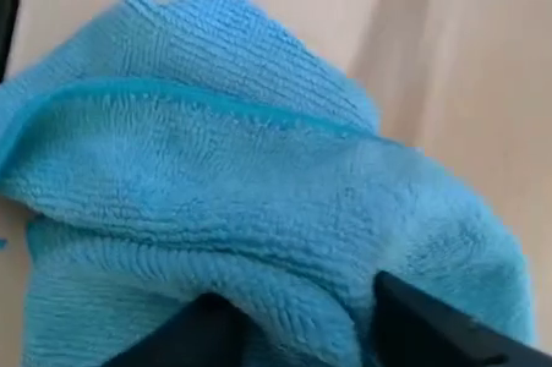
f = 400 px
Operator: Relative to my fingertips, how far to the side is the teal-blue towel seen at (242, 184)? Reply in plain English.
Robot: The lateral offset of the teal-blue towel seen at (242, 184) from the gripper fingertips is 2 cm left.
